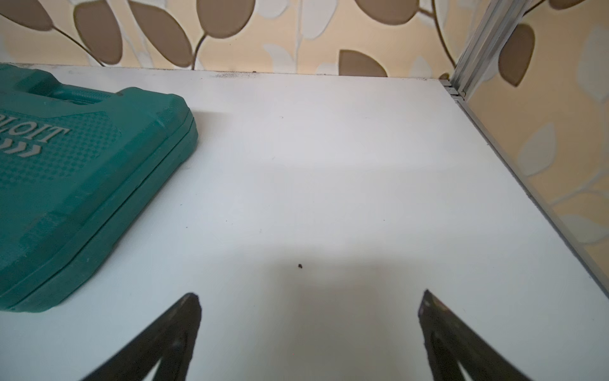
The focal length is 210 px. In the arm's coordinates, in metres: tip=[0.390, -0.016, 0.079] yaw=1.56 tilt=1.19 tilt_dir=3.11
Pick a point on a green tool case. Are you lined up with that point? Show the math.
Green tool case: pixel (94, 148)
Where the gripper would land if lowered straight down: (306, 337)
Offset right in the picture ≈ -0.175 m
Offset up in the picture ≈ 0.110 m
Picture right, in the arm's axes = (cos(yaw), sin(yaw)) = (cos(1.56), sin(1.56)) = (0.011, 1.000)
Picture up, in the arm's axes = (-sin(yaw), cos(yaw)) = (-1.000, 0.011)
Move = offset right × picture right + offset up × picture up = -0.175 × (0.011, 1.000) + 0.110 × (-1.000, 0.011) = (-0.112, -0.174) m
New position = tip + move = (0.390, -0.016) + (-0.112, -0.174) = (0.278, -0.190) m
Distance to move = √((-0.112)² + (-0.174)²) = 0.207 m
Lined up (within 0.02 m)? 0.207 ≥ 0.02, so no
